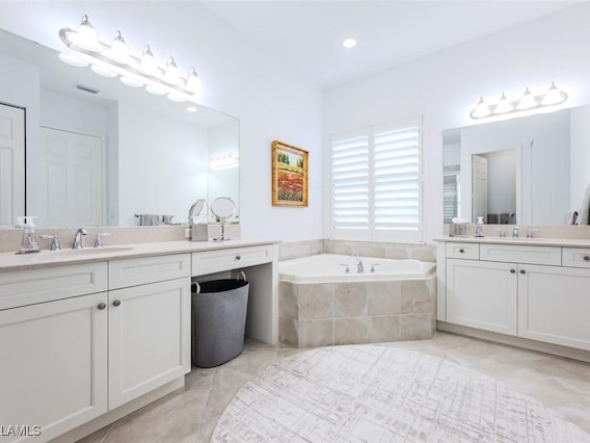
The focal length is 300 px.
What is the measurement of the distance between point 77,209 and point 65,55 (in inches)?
34.2

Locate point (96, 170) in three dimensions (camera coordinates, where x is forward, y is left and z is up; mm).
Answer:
(1873, 1222, 317)

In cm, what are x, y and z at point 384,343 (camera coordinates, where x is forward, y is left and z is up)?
(238, -72, -98)

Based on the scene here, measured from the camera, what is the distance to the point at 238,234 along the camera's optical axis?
8.93 feet

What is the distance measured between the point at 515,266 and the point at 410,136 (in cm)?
163

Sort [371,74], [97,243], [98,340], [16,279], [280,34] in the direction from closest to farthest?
[16,279]
[98,340]
[97,243]
[280,34]
[371,74]

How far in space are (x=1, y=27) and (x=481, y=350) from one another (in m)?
3.57

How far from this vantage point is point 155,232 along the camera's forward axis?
2.15m

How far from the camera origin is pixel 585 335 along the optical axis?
2.00m

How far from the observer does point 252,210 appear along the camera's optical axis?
2.89 meters

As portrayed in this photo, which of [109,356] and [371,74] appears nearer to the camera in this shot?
[109,356]

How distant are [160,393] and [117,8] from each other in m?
2.35

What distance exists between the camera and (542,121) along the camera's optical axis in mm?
2555

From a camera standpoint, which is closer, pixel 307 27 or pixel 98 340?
pixel 98 340

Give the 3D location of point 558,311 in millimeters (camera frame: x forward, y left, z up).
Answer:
(2094, -1878, -640)

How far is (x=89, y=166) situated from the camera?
185 centimetres

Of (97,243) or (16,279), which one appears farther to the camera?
(97,243)

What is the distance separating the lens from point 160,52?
2.17m

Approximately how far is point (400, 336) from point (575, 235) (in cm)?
166

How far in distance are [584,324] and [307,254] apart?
8.00 ft

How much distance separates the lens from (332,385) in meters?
1.78

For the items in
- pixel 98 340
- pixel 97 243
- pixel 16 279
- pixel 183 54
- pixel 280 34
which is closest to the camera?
pixel 16 279

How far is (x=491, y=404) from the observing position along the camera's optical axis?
1581mm
